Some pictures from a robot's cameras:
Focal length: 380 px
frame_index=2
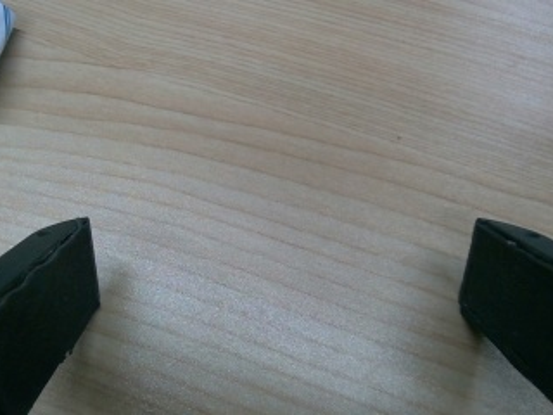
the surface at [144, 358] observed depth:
8.6 cm
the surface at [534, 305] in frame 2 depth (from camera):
6.9 cm
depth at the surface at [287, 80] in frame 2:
12.9 cm
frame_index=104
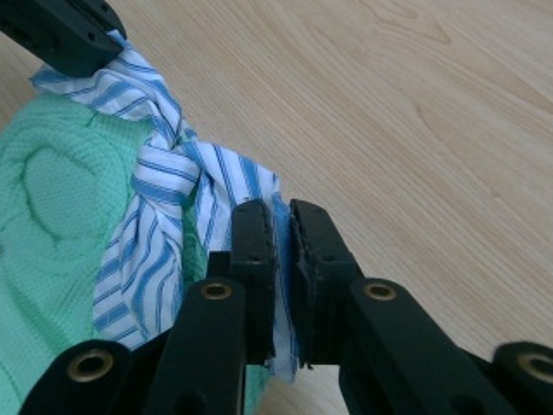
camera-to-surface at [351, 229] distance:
17.7 cm
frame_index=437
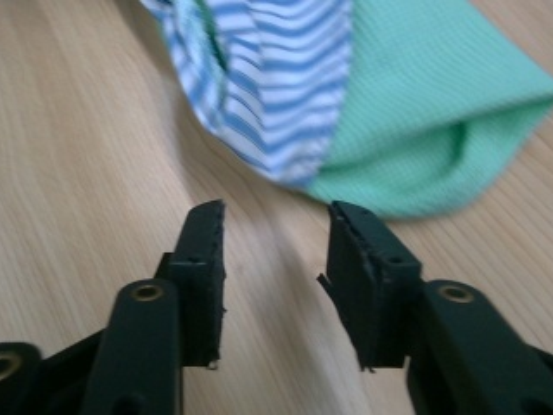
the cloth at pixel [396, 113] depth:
14.2 cm
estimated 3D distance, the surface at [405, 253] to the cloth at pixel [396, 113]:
8.1 cm
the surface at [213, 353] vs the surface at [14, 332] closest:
the surface at [213, 353]
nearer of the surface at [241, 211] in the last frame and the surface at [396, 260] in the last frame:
the surface at [396, 260] in the last frame
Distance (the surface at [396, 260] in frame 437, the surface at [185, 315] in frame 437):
4.2 cm
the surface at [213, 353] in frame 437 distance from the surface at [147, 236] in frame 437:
6.2 cm
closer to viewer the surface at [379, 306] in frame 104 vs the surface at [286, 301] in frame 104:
the surface at [379, 306] in frame 104
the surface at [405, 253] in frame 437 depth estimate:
7.7 cm
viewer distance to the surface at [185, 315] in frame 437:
7.2 cm
